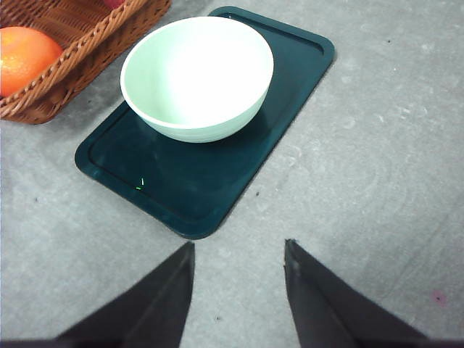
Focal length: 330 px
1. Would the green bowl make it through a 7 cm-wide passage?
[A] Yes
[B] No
B
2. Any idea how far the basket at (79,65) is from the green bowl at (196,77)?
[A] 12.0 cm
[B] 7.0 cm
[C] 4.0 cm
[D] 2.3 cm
A
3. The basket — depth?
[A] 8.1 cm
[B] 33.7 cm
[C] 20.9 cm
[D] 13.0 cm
B
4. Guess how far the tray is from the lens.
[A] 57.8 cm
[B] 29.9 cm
B
